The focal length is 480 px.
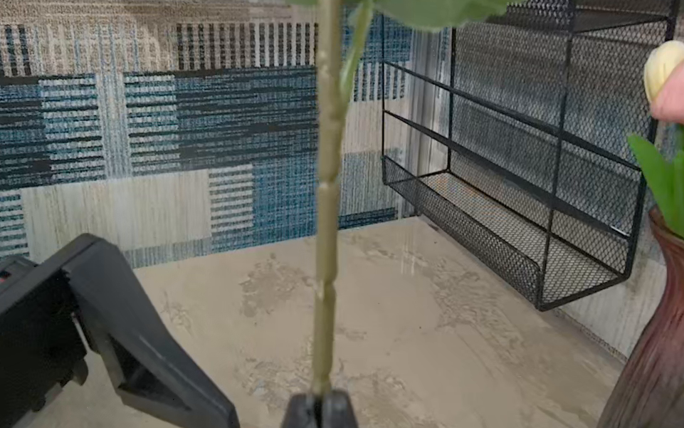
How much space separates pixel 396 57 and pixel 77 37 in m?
0.48

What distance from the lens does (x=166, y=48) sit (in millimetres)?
641

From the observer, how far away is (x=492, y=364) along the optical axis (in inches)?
21.23

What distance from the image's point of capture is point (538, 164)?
2.088 ft

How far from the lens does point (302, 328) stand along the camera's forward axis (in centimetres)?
57.2

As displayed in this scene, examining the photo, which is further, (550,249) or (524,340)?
(550,249)

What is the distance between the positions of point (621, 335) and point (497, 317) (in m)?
0.13

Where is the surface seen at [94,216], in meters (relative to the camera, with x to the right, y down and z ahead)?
(-0.363, 0.002, 0.691)

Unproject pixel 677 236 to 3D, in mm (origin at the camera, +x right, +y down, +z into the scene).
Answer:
(214, 11, 323)

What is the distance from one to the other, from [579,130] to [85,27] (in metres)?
0.63

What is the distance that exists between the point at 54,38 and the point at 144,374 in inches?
21.95

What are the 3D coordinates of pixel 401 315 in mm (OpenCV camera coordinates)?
(70, 110, 603)

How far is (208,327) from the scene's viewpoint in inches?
22.32

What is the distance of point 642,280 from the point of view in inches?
21.50

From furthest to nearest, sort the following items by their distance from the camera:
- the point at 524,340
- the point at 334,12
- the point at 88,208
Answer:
the point at 88,208 → the point at 524,340 → the point at 334,12

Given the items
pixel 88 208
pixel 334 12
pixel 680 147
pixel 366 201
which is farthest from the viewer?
pixel 366 201

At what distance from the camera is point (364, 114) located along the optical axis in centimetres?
81.0

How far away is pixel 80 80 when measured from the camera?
612mm

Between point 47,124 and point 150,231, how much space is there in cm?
20.6

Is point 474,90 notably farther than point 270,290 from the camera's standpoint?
Yes

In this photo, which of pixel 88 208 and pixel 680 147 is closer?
pixel 680 147

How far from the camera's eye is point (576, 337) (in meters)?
0.59

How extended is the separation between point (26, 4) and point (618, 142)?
714 millimetres
